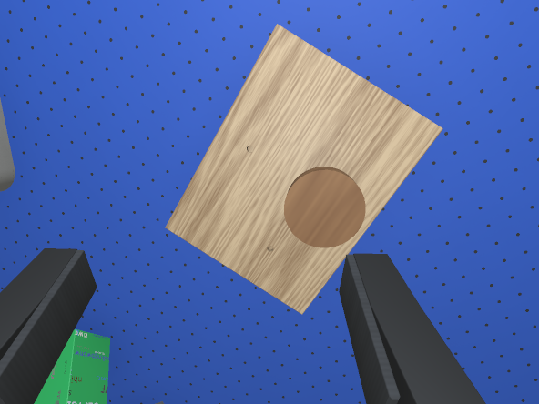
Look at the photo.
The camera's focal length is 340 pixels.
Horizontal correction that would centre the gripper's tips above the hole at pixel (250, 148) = 0.028m
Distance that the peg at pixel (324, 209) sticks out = 0.016m
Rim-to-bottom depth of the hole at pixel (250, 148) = 0.003m
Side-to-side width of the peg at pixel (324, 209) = 0.045m
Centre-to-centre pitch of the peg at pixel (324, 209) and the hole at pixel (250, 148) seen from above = 0.055m
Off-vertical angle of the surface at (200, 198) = 90 deg
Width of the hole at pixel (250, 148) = 0.004m
